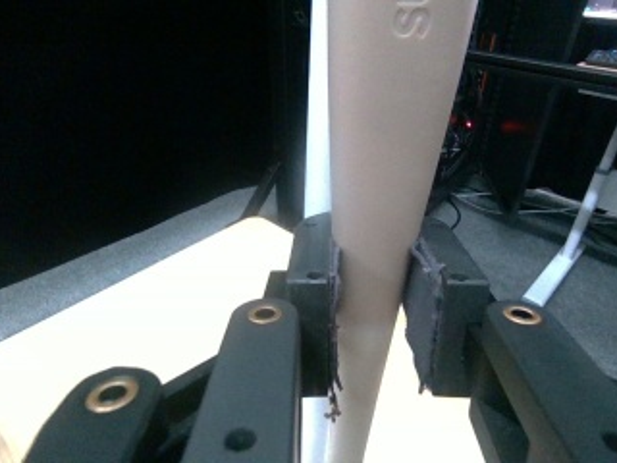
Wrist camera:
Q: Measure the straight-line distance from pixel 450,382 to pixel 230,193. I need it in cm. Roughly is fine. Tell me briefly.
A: They're about 191 centimeters apart.
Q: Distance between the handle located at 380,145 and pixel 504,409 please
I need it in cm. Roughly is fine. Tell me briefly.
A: 5 centimeters
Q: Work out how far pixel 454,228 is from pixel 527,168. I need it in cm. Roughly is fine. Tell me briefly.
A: Estimated: 37 centimeters.
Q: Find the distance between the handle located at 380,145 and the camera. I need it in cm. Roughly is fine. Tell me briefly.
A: 7 centimeters or so.
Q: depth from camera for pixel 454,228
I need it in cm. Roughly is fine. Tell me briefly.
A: Depth: 177 centimeters.
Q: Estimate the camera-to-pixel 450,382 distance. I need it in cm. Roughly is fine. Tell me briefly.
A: It's about 8 centimeters away.
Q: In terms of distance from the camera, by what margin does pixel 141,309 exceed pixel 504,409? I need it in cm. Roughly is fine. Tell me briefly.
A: Pixel 141,309 sits 47 centimeters further back.
